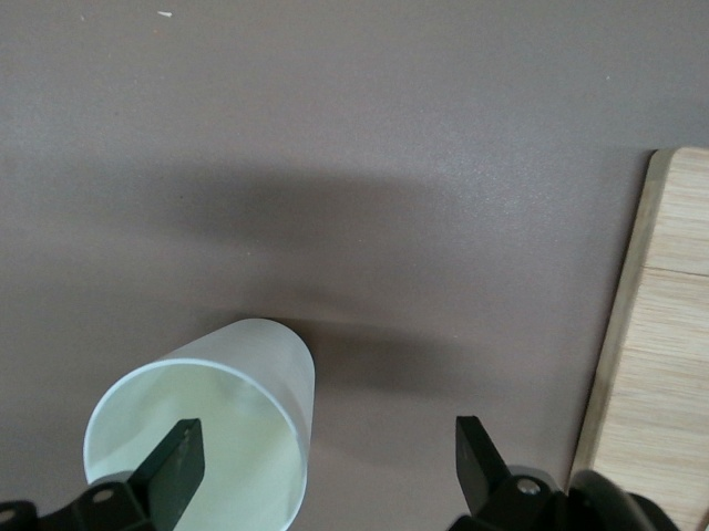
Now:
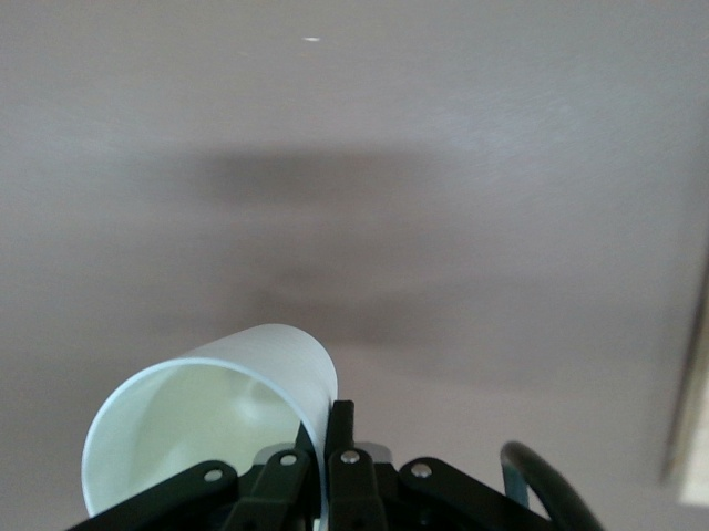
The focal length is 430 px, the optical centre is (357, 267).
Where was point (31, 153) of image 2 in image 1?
out of view
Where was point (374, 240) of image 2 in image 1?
[221, 263]
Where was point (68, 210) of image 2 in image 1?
out of view
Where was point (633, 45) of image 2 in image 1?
[530, 75]
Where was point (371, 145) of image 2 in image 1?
[225, 149]
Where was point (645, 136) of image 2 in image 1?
[539, 180]
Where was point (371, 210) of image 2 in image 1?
[219, 227]
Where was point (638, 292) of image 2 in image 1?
[522, 361]
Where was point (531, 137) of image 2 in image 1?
[410, 164]
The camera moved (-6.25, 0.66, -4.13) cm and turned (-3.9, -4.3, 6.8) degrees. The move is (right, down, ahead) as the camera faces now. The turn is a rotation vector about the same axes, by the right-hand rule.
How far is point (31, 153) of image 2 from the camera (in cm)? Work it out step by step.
Same point in image 1: out of view, so can't triangulate
Depth ≈ 26.7 cm
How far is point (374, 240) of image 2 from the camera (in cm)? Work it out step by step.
Same point in image 1: (221, 263)
Lens distortion: small
Corrected for the turn = (221, 263) rotated by (3.9, 4.3, -6.8) degrees = (254, 248)
Disparity in x = 254 − 374 = -120 px
Pixels from centre = 254 − 357 = -103 px
Depth = (focal length × move right − pixels from centre × move ahead) / disparity = (430 × (-6.25) − (-103) × (-4.13)) / (-120) = (-2687.5 − 425.39) / (-120) = -3112.89 / (-120) = 25.9 cm
